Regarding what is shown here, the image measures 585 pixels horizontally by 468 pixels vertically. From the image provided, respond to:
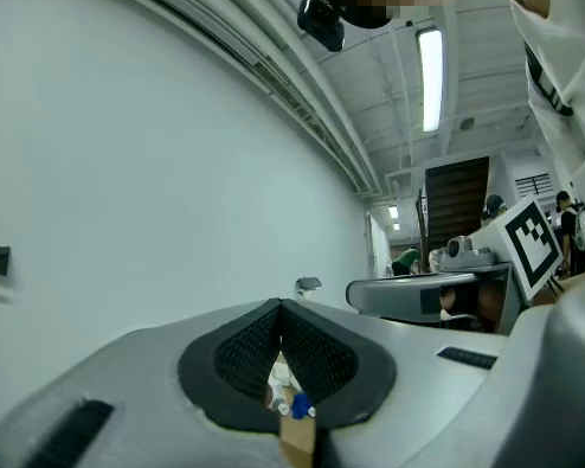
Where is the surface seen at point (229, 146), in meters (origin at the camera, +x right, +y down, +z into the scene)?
(-0.375, -0.521, 0.949)

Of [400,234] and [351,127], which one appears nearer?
[351,127]

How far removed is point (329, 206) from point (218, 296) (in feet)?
5.624

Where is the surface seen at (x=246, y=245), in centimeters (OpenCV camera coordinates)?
(-26.4, 7.2, 102.6)

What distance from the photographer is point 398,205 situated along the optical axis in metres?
4.316

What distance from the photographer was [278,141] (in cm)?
140.0

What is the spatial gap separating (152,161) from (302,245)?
124.3 cm

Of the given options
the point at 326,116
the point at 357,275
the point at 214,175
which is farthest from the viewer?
the point at 357,275

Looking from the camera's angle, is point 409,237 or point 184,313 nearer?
point 184,313

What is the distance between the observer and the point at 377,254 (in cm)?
426.1

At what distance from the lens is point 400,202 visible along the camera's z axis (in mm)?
4199

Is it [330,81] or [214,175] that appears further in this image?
[330,81]

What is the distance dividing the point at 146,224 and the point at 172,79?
77.5 cm

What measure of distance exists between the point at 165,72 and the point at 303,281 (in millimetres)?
1653

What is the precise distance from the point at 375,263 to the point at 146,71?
4.698 m

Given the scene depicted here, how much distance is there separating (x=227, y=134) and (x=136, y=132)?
0.532m

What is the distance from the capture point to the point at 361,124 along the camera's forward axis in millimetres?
2038

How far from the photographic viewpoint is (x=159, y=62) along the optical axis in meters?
0.531

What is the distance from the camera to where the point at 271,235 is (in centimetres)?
122.1

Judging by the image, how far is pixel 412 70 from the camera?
3.770 ft

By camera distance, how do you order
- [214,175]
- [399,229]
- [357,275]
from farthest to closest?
1. [399,229]
2. [357,275]
3. [214,175]

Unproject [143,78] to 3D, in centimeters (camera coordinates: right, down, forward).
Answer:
(-69.5, -71.8, 49.2)

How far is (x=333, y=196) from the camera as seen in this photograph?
2.348 metres
